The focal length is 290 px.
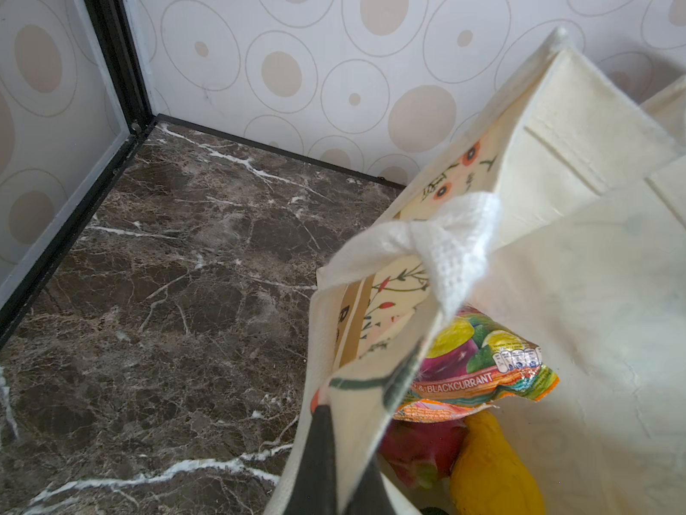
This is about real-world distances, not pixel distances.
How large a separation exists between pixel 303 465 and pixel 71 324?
1.069 feet

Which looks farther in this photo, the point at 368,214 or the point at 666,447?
the point at 368,214

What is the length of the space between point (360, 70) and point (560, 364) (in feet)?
1.314

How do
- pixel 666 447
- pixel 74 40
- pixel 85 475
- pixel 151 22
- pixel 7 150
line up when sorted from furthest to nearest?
pixel 151 22, pixel 74 40, pixel 7 150, pixel 85 475, pixel 666 447

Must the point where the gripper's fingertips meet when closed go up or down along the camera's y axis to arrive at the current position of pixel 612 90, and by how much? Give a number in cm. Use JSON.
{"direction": "up", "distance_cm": 10.9}

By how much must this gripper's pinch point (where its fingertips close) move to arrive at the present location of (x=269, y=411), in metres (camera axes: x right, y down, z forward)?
(-0.070, 0.091, 0.189)

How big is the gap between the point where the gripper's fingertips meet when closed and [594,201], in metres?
0.150

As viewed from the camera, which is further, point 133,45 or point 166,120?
point 166,120

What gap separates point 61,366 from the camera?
0.253 meters

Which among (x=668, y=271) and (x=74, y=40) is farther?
(x=74, y=40)

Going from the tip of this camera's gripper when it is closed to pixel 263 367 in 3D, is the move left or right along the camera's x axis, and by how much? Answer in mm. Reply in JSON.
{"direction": "left", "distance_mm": 81}

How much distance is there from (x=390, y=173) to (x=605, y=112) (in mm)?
433

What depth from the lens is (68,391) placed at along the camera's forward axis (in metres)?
0.246

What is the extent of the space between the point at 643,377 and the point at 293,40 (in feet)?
1.574

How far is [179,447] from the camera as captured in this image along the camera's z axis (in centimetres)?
24.9

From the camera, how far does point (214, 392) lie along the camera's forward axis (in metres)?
0.278

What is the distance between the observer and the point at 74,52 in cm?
33.7

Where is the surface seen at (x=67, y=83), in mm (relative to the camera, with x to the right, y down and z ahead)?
(-330, -194, 335)

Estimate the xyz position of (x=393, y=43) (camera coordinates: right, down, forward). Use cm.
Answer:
(6.6, -26.3, 38.3)

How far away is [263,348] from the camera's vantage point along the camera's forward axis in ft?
1.020

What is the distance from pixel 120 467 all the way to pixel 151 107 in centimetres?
46.5

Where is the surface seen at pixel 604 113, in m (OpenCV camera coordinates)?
(0.102, -0.053, 0.115)

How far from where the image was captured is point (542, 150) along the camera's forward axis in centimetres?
13.2

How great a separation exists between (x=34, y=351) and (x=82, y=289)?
0.203ft

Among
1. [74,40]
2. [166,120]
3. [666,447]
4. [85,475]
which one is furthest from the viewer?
[166,120]

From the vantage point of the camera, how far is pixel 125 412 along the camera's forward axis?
9.84 inches

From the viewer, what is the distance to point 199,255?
0.343 metres
